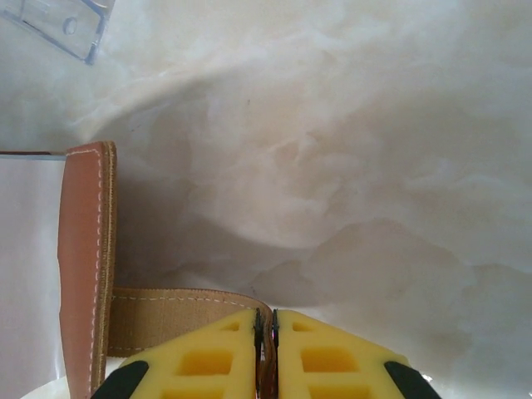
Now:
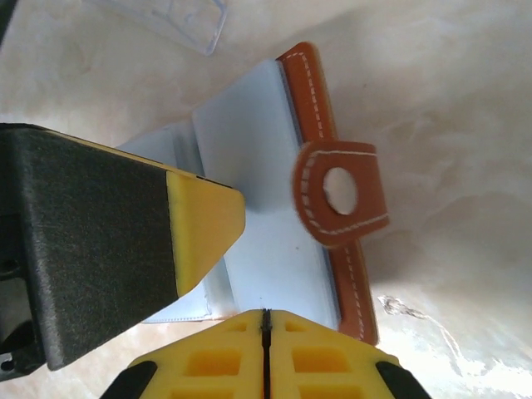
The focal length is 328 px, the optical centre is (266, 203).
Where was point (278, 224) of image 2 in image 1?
hidden
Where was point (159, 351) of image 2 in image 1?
on the gripper
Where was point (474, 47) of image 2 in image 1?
[353, 64]
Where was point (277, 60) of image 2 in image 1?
moved
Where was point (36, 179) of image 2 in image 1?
out of view
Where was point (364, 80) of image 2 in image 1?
[248, 95]
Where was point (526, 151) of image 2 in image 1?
[407, 175]
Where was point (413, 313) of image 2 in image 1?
hidden
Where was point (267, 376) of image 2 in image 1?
on the gripper
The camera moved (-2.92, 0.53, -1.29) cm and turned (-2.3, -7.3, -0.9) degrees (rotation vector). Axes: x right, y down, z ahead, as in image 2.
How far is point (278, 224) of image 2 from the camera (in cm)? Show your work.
In image 1: hidden, so can't triangulate
Depth ≈ 12.3 cm
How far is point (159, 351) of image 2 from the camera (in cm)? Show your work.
In image 1: it moves with the camera, so can't triangulate
Depth ≈ 6.8 cm
